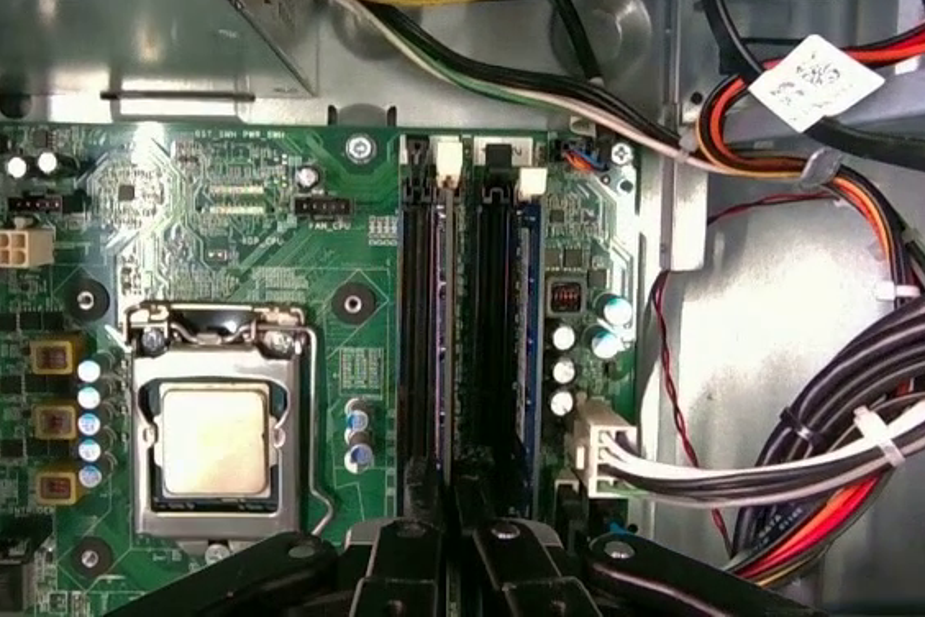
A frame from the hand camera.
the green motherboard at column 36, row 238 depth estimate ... 172 millimetres
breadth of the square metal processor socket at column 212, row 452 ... 30 millimetres
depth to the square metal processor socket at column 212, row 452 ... 180 millimetres
